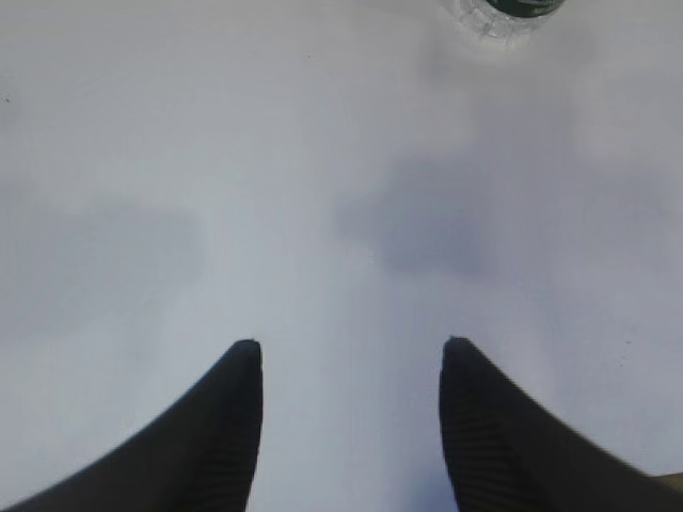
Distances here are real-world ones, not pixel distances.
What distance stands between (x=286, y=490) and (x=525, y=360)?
0.14 metres

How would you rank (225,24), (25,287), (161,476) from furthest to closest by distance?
1. (225,24)
2. (25,287)
3. (161,476)

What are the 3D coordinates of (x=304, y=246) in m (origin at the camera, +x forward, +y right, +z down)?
(0.284, -0.020, 0.005)

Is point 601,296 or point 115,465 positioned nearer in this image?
point 115,465

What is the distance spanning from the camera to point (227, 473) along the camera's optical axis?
9.1 cm

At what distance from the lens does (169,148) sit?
0.932 ft

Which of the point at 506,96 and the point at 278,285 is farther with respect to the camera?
the point at 506,96

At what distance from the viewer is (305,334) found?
279mm

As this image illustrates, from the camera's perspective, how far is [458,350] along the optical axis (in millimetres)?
112

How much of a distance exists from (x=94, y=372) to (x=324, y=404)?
118 millimetres

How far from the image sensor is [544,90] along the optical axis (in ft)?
1.01

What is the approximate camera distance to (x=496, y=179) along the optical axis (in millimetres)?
298

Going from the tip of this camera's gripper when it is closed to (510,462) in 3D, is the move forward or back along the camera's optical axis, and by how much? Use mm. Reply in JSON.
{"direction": "back", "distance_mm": 43}

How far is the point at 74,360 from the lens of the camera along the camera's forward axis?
0.879 feet

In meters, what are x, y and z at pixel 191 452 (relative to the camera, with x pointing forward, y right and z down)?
(0.075, -0.021, 0.030)

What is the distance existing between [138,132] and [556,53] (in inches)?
9.53

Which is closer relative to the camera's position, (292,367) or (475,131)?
(292,367)

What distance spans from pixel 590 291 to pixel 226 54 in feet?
0.79

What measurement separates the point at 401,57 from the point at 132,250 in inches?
7.19

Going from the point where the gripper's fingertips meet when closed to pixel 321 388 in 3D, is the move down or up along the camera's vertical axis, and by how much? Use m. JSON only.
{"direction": "down", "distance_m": 0.047}

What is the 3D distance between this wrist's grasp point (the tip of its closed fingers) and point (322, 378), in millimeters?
163

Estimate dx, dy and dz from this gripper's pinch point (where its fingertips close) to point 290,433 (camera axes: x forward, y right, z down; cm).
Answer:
(15.2, -2.9, 6.9)

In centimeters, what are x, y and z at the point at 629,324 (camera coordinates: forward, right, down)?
(29.5, 16.0, 4.8)

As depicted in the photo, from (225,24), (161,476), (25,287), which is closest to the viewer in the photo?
(161,476)

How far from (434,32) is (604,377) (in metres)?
0.21

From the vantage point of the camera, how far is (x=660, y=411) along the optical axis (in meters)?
0.29

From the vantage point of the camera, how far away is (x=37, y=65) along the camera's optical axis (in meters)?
0.28
